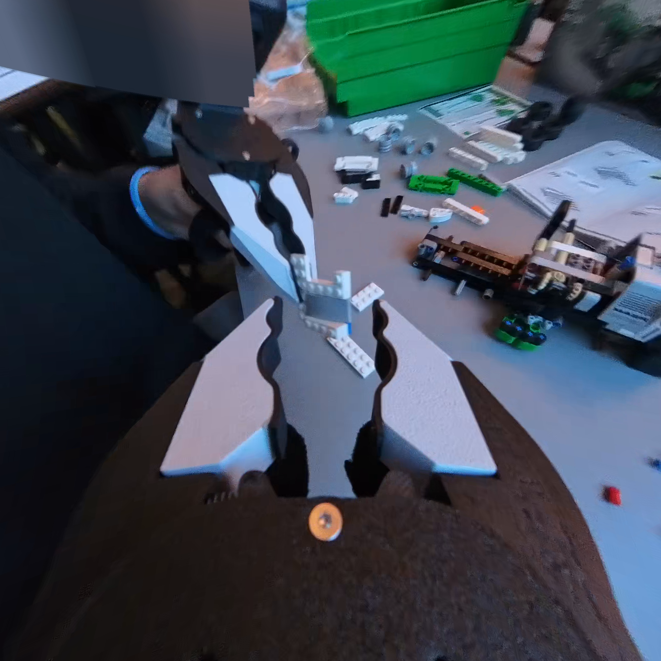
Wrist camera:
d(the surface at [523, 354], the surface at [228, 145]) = 28 cm
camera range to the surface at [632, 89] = 37 cm
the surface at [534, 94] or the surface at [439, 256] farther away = The surface at [534, 94]
